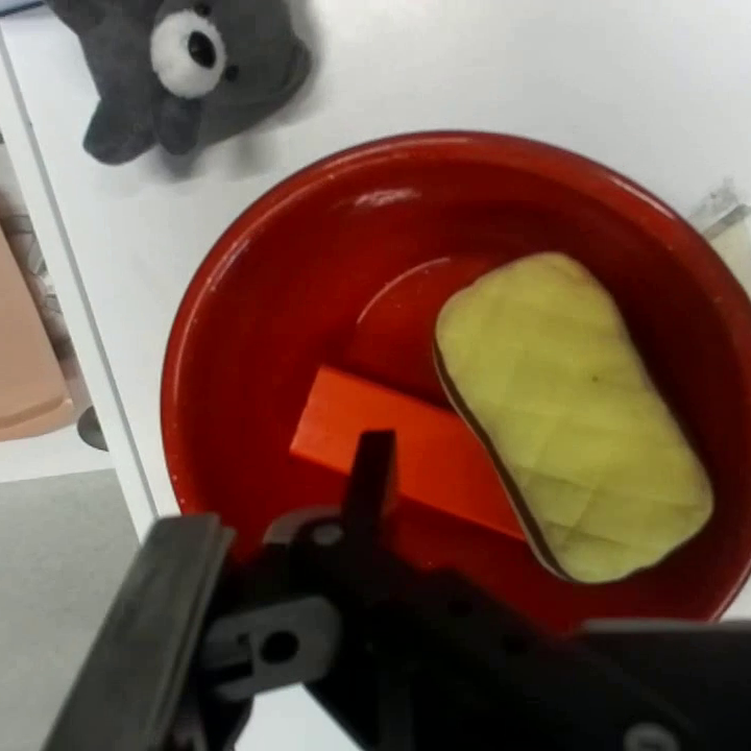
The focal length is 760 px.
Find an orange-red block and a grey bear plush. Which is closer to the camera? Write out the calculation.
Orange-red block: pixel (453, 470), depth ≈ 22.8 cm
Grey bear plush: pixel (195, 72), depth ≈ 18.9 cm
Depths: 18.9 < 22.8
Answer: grey bear plush
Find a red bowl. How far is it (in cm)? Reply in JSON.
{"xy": [484, 158], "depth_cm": 17.7}
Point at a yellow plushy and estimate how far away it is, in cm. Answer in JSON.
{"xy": [571, 416], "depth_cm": 18.8}
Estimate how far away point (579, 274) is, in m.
0.20
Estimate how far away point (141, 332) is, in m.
0.26
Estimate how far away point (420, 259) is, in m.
0.23
